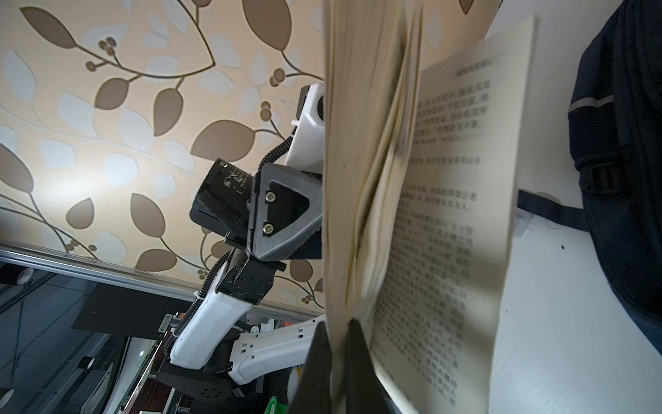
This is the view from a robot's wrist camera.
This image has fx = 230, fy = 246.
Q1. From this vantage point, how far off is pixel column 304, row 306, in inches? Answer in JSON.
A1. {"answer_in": 30.8}

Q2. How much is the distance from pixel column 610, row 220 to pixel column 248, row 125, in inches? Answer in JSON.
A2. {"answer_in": 24.7}

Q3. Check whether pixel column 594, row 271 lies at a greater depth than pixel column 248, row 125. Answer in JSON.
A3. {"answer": false}

